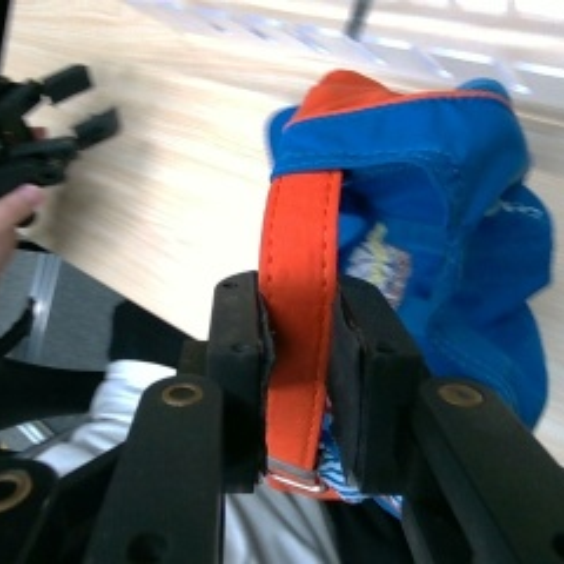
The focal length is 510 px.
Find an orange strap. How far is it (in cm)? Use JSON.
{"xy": [301, 203], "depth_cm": 11.0}
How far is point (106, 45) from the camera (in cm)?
45.6
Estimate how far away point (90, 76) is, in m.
0.422
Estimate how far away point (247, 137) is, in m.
0.377
